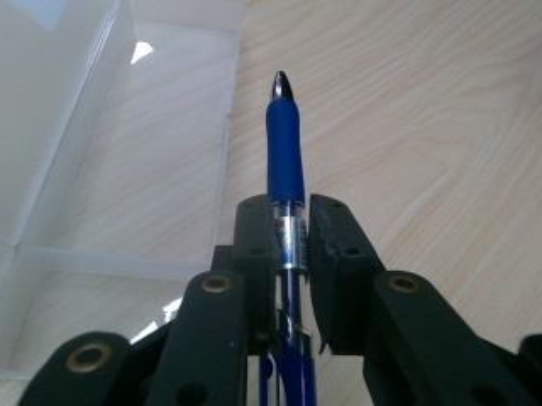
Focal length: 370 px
- Euclidean distance pixel <514, 181> to pixel <236, 65> (cm): 17.4
- camera-to-pixel <246, 58> distance (cm): 22.8
- pixel <234, 34> depth (from camera) (cm): 23.7
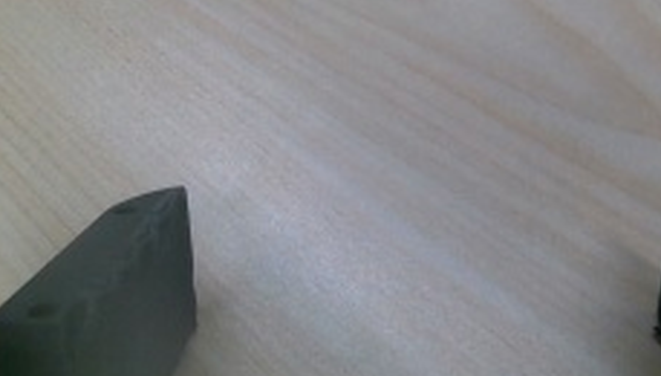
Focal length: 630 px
- Euclidean distance pixel <301, 235> to pixel <287, 70> (cm): 3.7
- camera-to-pixel <99, 287> distance (cm): 6.6
- pixel <287, 70> depth (from camera) (cm): 12.9
